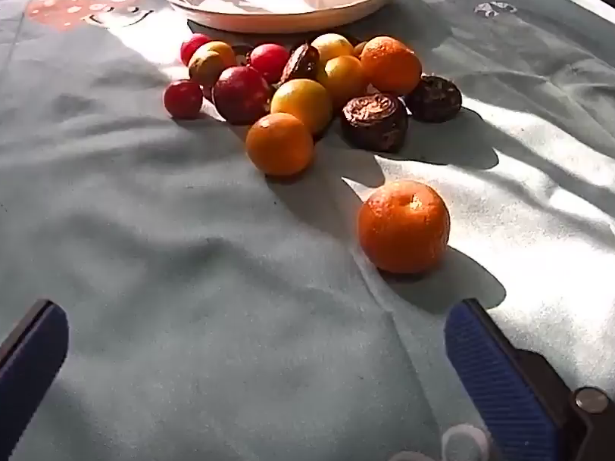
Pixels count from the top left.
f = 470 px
Query: If you cut the picture in two and binned the half with the orange at x=404, y=216, which half, right or left, did you bin?
Result: Right.
Query: Using a heat-style depth colormap where near is light and far is dark, would the orange at x=404, y=216 or the tangerine at x=391, y=66 be the lighter patch? Answer the orange at x=404, y=216 or the tangerine at x=391, y=66.
Result: The orange.
